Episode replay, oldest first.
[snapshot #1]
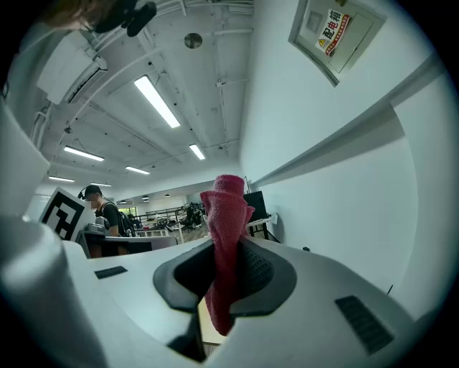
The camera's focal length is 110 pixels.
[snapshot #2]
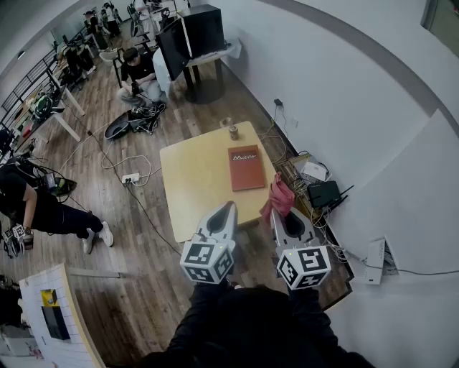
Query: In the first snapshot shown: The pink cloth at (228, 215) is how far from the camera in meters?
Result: 0.09 meters
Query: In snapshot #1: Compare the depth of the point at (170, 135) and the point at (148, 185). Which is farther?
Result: the point at (148, 185)
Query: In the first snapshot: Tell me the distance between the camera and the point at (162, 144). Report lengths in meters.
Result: 3.51 meters
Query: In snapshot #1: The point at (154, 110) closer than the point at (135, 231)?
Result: yes
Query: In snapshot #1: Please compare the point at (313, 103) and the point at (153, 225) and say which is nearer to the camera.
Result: the point at (313, 103)
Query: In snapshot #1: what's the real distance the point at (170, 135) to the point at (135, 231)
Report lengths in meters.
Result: 3.10 meters
